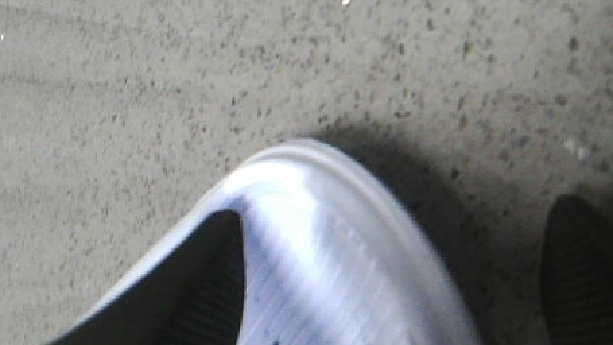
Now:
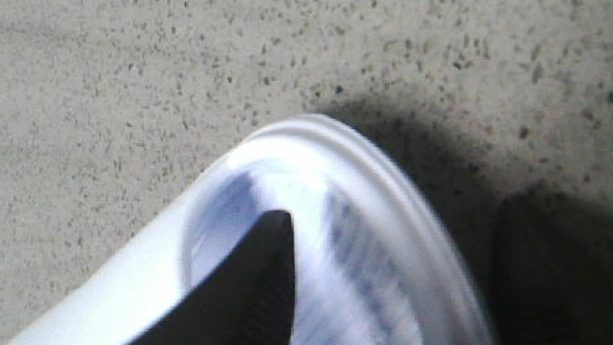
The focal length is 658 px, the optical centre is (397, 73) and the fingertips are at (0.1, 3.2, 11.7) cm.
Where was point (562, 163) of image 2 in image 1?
[486, 199]
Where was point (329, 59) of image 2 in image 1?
[290, 110]
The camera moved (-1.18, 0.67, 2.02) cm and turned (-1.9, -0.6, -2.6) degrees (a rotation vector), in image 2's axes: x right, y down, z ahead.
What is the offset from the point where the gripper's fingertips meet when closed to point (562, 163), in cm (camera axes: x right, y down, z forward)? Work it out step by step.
Match in image 1: (486, 199)
Lens distortion: small
Without the rotation = (486, 199) rotated by (1.9, 0.6, 2.6) degrees = (487, 181)
Disparity in x = 487 - 562 = -75 px
Pixels from centre = 487 - 397 = 90 px
Depth = (focal length × move right - pixels from centre × move ahead) / disparity = (658 × (-1.18) - 90 × 2.02) / (-75) = (-776.44 - 181.8) / (-75) = -958.24 / (-75) = 12.8 cm
Right of the camera = (x - centre x) × depth / focal length = (562 - 397) × 12.8 / 658 = 3.2 cm
Down from the camera = (y - centre y) × depth / focal length = (163 - 73) × 12.8 / 658 = 1.8 cm
Offset = (right, down, depth) - fingertips = (3.2, 1.8, 12.8) - (0.1, 3.2, 11.7) = (3.1, -1.4, 1.1) cm
Between the fingers? maybe
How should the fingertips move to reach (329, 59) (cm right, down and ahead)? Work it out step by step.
Match in image 1: (290, 110)
Lens distortion: small
Without the rotation = (290, 110) rotated by (1.9, 0.6, 2.6) degrees = (296, 83)
Disparity in x = 296 - 329 = -33 px
Pixels from centre = 296 - 397 = -101 px
Depth = (focal length × move right - pixels from centre × move ahead) / disparity = (658 × (-1.18) - (-101) × 2.02) / (-33) = (-776.44 - (-204.02)) / (-33) = -572.42 / (-33) = 17.3 cm
Right of the camera = (x - centre x) × depth / focal length = (329 - 397) × 17.3 / 658 = -1.8 cm
Down from the camera = (y - centre y) × depth / focal length = (59 - 73) × 17.3 / 658 = -0.4 cm
Offset = (right, down, depth) - fingertips = (-1.8, -0.4, 17.3) - (0.1, 3.2, 11.7) = (-1.9, -3.6, 5.6) cm
Between the fingers? no
